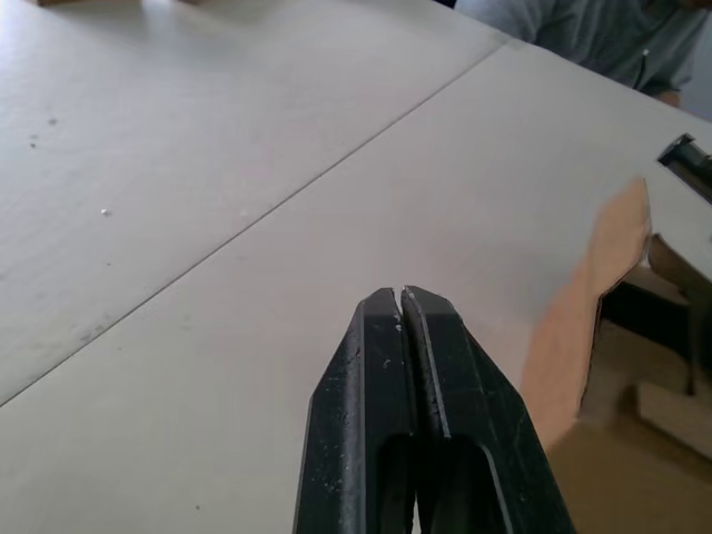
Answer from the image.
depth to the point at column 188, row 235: 24 cm
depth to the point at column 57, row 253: 22 cm
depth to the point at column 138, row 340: 20 cm
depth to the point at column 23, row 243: 22 cm
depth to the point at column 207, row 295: 22 cm
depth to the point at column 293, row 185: 29 cm
